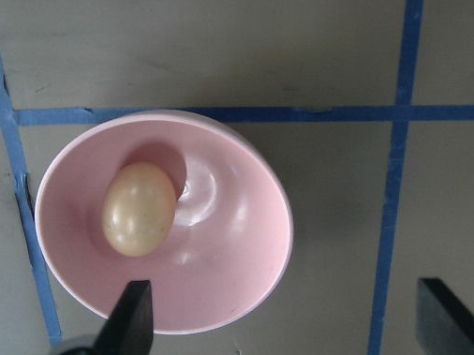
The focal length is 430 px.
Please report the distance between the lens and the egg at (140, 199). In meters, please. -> 0.248 meters
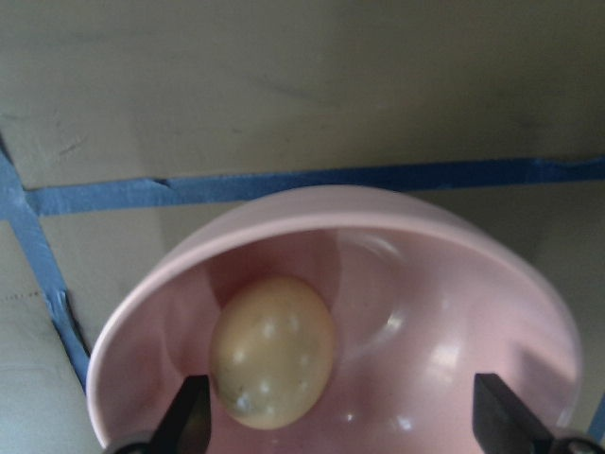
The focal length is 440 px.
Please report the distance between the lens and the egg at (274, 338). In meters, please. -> 0.139 meters
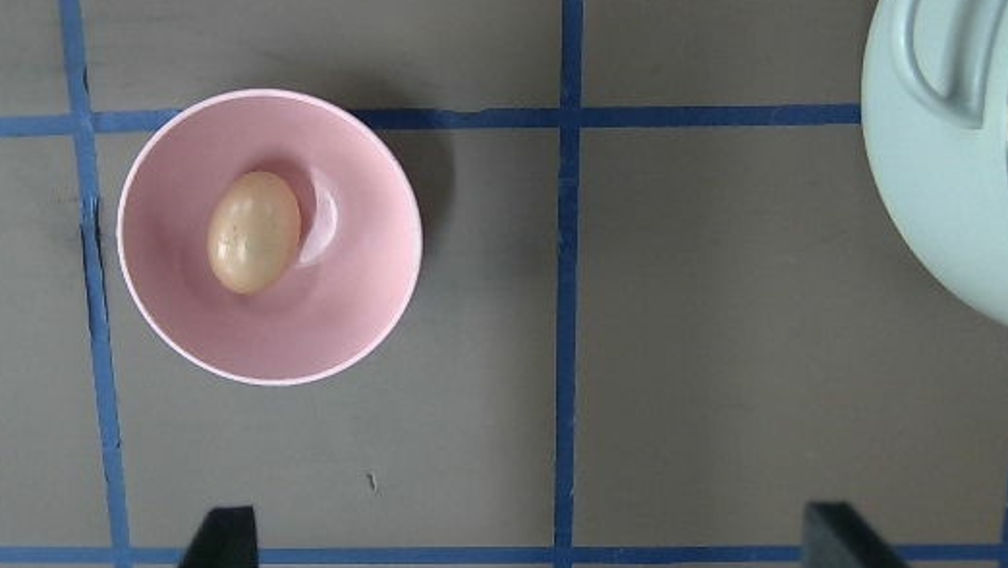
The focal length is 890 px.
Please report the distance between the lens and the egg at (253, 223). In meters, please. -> 0.415 meters
